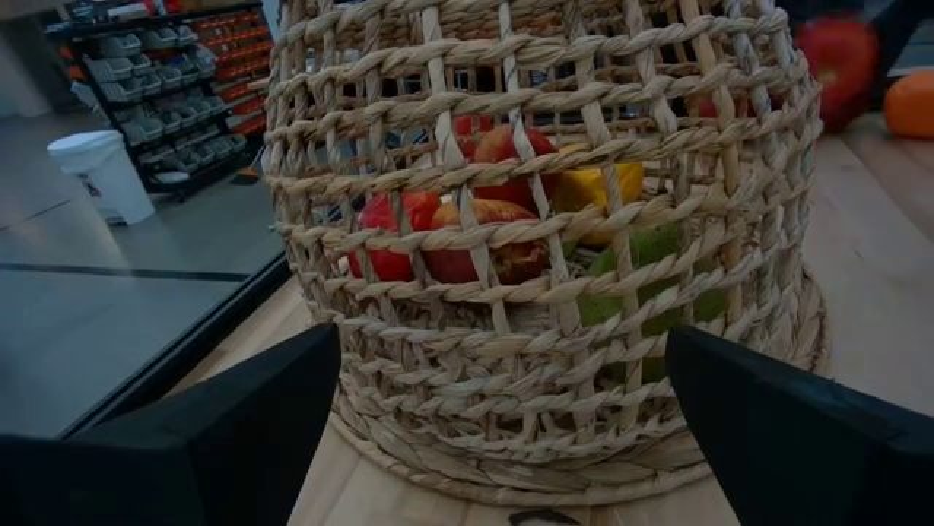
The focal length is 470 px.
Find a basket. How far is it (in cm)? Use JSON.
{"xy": [504, 401], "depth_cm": 20.5}
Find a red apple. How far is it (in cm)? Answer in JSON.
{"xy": [520, 257], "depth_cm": 19.2}
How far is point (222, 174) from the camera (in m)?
4.368
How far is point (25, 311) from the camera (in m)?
2.757
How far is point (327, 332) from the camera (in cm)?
10.0
